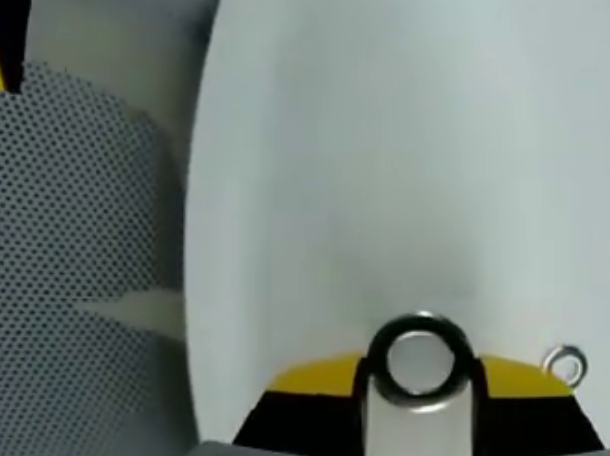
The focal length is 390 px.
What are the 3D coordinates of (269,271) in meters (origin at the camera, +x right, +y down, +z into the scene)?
(-0.014, 0.017, 0.153)

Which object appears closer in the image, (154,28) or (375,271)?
(375,271)

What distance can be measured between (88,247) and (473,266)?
15.8 cm

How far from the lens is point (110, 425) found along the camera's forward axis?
0.508 feet

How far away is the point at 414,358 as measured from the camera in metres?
0.134

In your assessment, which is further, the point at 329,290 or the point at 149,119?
the point at 149,119

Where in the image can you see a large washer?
(419, 364)

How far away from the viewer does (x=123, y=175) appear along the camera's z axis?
0.167 meters

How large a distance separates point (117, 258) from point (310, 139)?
0.101 m

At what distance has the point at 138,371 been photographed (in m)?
0.164

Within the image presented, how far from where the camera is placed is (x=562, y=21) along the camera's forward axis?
0.415ft

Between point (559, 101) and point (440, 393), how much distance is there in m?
0.121

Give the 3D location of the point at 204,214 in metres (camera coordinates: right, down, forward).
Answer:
(-0.043, -0.005, 0.165)

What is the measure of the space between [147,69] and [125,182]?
0.055m

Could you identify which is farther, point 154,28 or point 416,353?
point 154,28

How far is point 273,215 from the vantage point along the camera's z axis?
0.509 ft

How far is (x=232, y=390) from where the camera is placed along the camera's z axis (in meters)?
0.154

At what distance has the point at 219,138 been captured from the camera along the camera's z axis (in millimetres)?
167
